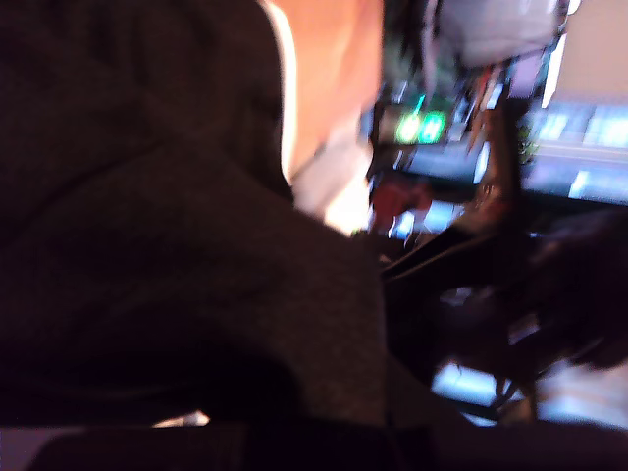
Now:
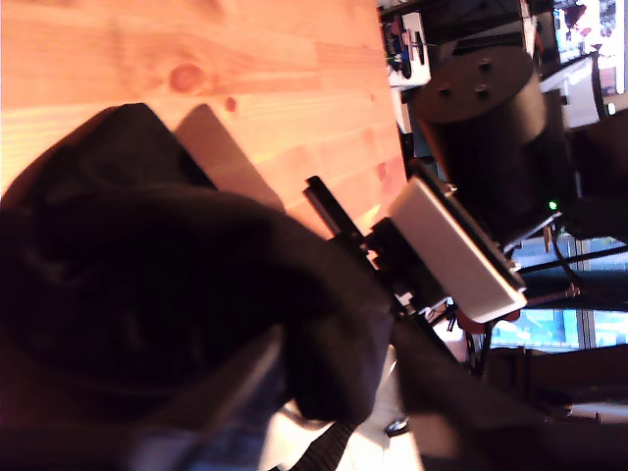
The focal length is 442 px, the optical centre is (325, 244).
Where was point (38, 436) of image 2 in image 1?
on the gripper
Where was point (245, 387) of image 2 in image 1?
on the gripper
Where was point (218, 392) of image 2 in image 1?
on the gripper
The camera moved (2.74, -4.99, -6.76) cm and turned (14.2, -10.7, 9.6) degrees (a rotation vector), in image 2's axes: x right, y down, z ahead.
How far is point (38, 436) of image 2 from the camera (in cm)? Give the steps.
Match in image 1: it moves with the camera, so can't triangulate
Estimated depth ≈ 5.7 cm
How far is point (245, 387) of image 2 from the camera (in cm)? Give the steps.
Match in image 1: it moves with the camera, so can't triangulate
Estimated depth ≈ 9.4 cm
